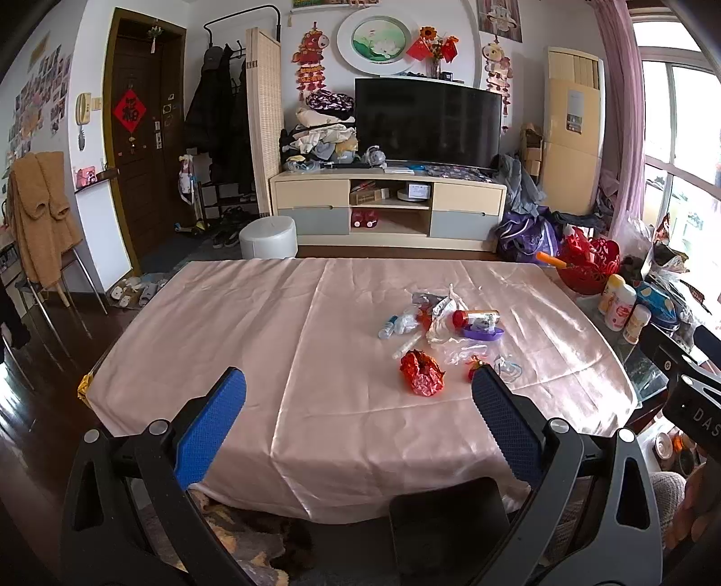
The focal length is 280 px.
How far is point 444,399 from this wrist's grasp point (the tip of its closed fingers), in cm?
27.5

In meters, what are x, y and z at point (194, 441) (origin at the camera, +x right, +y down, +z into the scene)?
(-0.052, 0.047, 0.065)

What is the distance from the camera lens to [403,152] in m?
1.78

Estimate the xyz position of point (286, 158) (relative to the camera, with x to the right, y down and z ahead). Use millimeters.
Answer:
(-510, -895, 1699)

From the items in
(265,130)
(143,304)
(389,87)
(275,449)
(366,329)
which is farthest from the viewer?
(389,87)

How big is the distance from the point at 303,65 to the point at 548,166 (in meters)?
1.95

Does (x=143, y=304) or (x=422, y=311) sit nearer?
(x=422, y=311)

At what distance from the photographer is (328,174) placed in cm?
155.2

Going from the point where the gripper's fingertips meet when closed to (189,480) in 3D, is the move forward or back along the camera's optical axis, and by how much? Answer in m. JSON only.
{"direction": "back", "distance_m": 0.073}

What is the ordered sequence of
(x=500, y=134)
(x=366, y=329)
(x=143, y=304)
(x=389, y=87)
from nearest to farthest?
(x=366, y=329) < (x=143, y=304) < (x=389, y=87) < (x=500, y=134)

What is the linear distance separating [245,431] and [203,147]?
215.8cm

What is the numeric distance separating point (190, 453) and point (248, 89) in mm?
1734

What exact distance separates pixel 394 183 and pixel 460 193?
431mm

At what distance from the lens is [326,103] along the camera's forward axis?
1566mm

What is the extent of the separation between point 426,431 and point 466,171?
183.3 cm

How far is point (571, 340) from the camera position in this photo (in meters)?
0.43

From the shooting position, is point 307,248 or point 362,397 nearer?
point 362,397

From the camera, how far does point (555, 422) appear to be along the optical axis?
0.06m

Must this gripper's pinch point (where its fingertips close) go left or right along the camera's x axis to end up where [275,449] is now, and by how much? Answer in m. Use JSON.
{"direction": "left", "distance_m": 0.104}

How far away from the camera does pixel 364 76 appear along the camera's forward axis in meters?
1.60

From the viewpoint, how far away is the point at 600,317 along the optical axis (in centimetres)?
49.2

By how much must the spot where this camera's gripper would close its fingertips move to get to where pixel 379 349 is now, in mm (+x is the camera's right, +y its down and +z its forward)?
(29, 61, 309)

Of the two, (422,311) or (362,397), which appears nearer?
(362,397)

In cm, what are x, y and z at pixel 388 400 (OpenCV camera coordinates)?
(3.6, 14.8, 35.4)

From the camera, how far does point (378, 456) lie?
28.3 centimetres

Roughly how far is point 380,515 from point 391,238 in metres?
1.54

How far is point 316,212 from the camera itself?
5.422 ft
